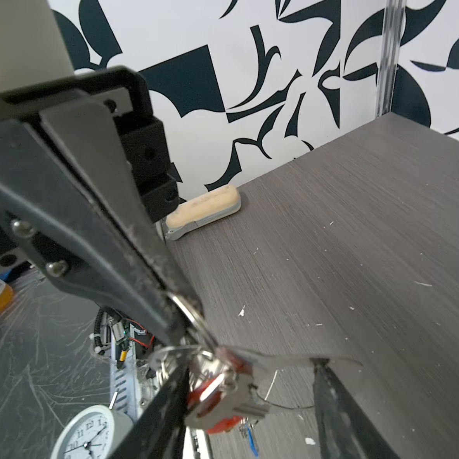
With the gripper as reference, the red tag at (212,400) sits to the left.
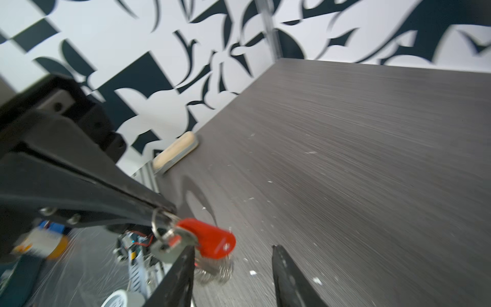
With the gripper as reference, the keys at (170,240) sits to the left.
